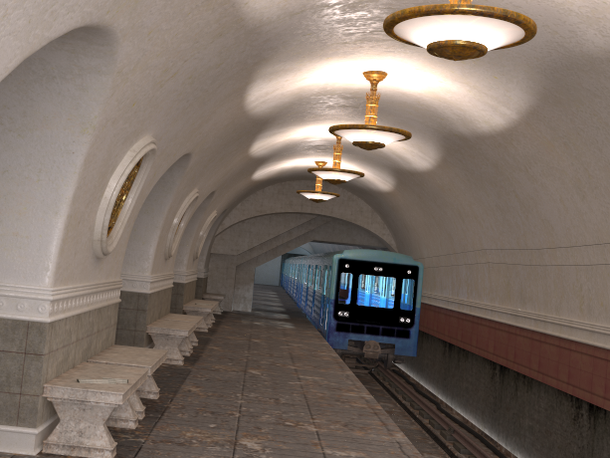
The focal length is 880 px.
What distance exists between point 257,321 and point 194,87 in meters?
15.8

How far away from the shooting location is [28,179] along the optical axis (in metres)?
6.39

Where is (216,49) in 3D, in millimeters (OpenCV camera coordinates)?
(-758, -1540, 7486)

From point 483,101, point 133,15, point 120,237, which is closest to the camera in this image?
point 133,15

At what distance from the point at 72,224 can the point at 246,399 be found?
4063mm

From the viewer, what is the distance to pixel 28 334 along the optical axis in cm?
644

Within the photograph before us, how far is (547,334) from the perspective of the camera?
12510 mm

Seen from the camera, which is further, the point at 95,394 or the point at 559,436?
the point at 559,436

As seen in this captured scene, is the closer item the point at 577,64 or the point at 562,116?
the point at 577,64

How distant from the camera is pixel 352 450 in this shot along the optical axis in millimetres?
7917

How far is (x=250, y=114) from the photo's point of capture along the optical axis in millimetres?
11808

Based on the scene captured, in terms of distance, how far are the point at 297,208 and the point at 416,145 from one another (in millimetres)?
10477

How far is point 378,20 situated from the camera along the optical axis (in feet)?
28.0

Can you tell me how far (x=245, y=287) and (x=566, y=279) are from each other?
54.3ft

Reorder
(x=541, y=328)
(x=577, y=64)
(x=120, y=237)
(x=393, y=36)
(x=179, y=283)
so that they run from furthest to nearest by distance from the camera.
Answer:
(x=179, y=283) → (x=541, y=328) → (x=120, y=237) → (x=577, y=64) → (x=393, y=36)

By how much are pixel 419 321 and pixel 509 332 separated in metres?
6.89

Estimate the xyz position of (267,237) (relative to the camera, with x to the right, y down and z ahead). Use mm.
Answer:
(-1120, 247, 26006)

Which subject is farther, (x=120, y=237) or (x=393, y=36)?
(x=120, y=237)

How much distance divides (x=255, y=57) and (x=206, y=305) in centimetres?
1144

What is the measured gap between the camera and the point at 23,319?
643 centimetres

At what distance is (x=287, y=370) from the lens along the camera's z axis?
13.2 meters

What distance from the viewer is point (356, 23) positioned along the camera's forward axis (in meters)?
8.55

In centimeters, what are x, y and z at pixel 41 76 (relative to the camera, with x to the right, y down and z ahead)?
(-178, -103, 583)
